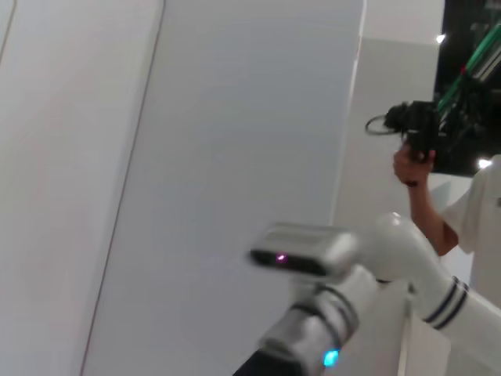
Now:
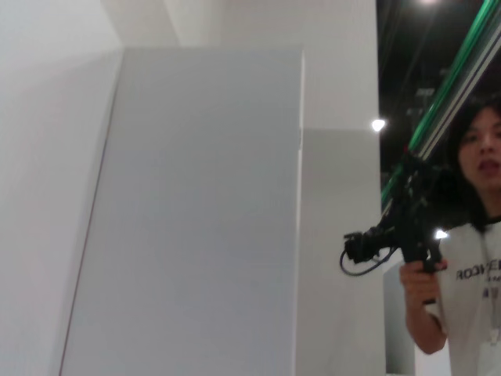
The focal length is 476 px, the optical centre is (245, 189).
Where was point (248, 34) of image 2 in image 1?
out of view
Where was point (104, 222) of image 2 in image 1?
[155, 121]
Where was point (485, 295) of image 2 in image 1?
out of view
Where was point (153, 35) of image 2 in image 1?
out of view
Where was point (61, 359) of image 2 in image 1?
[113, 246]
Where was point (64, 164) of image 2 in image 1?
[119, 60]
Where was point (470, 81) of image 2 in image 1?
out of view
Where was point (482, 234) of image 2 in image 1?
out of view
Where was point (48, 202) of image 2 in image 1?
[104, 98]
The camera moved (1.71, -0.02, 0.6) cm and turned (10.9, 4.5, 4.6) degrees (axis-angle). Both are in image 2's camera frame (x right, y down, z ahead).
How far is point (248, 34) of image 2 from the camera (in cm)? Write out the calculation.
In image 1: out of view, so can't triangulate
Depth: about 219.8 cm
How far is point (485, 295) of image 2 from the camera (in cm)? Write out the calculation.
In image 1: out of view, so can't triangulate
Depth: about 98.7 cm
